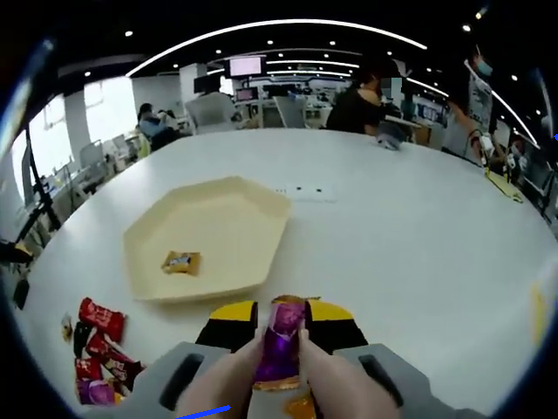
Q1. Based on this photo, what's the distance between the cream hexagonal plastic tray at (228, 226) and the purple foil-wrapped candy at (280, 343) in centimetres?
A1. 15.6 cm

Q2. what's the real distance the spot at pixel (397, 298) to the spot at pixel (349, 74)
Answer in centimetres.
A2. 674.7 cm

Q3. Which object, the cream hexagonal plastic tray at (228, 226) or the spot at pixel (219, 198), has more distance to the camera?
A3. The spot at pixel (219, 198)

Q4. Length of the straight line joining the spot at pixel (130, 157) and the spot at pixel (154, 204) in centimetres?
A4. 436.3 cm

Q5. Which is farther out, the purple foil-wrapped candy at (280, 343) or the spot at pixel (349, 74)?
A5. The spot at pixel (349, 74)

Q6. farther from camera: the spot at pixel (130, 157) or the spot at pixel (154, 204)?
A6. The spot at pixel (130, 157)

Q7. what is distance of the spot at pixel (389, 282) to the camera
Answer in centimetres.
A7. 15.2 cm

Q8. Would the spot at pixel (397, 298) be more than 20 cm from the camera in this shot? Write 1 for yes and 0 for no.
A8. 0

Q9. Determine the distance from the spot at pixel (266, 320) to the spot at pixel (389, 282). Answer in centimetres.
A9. 12.2 cm

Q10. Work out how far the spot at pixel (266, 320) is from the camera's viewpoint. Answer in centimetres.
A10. 13.2 cm

